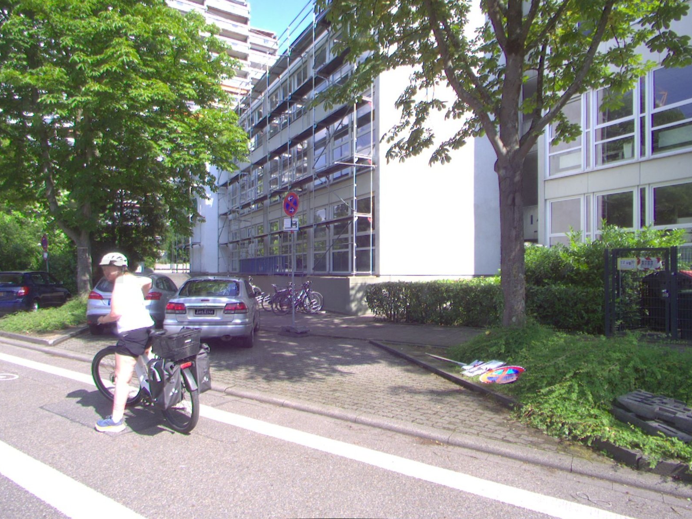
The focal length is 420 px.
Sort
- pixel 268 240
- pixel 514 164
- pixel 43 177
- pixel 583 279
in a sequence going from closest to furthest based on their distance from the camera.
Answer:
pixel 514 164 < pixel 583 279 < pixel 43 177 < pixel 268 240

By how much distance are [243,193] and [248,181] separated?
1.14 meters

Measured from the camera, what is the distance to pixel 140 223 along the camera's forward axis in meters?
20.2

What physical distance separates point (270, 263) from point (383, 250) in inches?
264

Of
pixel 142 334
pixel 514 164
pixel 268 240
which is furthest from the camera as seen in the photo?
pixel 268 240

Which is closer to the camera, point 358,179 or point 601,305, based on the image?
point 601,305

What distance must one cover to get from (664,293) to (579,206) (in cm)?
1061

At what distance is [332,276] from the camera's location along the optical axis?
703 inches

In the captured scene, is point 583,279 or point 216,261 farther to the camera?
point 216,261

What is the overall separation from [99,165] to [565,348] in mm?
15545

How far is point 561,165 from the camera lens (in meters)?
17.4

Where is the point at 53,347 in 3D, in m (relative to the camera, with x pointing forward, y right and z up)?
(8.24, -5.80, -1.69)

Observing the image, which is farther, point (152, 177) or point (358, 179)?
point (152, 177)

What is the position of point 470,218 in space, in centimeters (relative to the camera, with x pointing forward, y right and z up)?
(1761, 510, 160)

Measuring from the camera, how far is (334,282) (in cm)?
1554

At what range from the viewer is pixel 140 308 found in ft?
13.8

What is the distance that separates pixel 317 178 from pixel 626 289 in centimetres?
1207

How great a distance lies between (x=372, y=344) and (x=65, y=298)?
1308 cm

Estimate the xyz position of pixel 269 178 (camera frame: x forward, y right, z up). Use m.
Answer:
(24.59, -4.45, 4.48)

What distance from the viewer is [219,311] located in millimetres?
7839

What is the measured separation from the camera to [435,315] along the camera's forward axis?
38.1 ft

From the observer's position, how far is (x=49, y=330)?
33.1 feet

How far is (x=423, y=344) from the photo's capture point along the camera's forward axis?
29.6 feet
